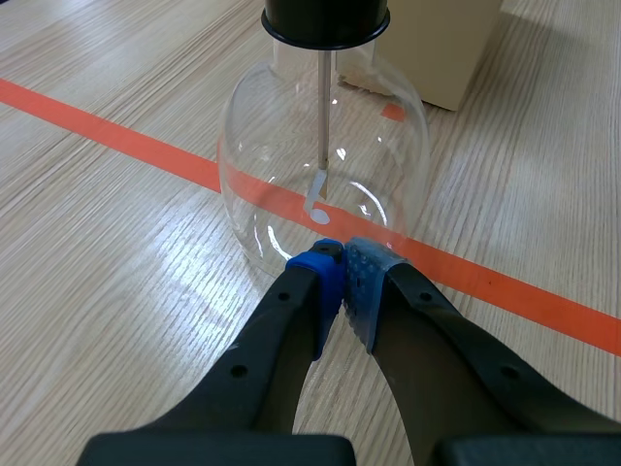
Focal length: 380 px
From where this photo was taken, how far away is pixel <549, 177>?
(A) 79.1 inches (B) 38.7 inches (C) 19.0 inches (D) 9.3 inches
(D) 9.3 inches
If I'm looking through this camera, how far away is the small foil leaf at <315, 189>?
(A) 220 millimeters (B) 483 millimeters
(A) 220 millimeters
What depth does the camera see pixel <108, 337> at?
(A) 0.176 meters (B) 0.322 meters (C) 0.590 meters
(A) 0.176 meters
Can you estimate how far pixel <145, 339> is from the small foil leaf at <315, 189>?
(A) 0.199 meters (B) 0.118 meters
(B) 0.118 meters
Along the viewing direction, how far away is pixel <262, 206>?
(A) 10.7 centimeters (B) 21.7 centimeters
(B) 21.7 centimeters
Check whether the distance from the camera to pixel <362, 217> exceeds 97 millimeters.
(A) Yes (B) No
(A) Yes
